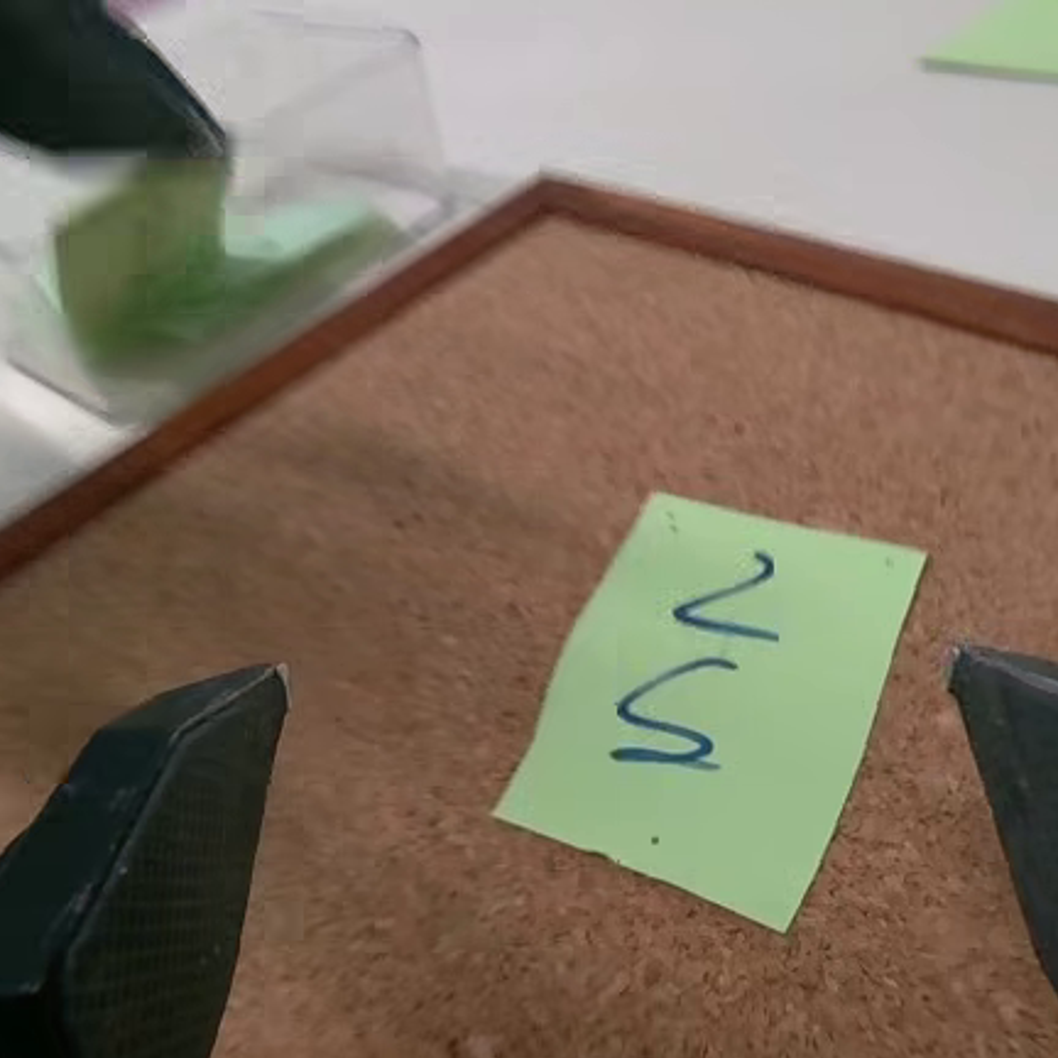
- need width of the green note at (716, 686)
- The green note at (716, 686): about 53 millimetres.
